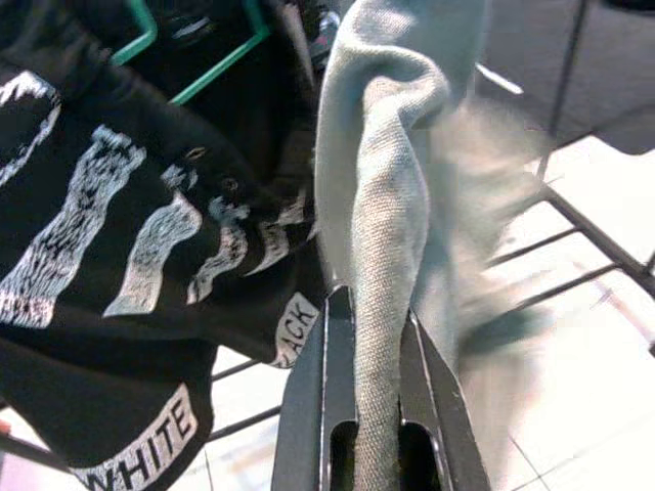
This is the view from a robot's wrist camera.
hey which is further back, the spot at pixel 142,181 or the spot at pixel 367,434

spot at pixel 142,181

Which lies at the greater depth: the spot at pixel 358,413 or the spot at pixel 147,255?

spot at pixel 147,255

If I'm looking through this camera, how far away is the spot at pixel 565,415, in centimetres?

75

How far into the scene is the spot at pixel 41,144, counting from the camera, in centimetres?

23

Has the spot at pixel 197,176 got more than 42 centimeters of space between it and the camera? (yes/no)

No

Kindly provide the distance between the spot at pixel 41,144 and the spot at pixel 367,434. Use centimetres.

25

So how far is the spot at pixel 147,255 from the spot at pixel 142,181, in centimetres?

6

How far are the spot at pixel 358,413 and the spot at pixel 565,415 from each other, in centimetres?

84

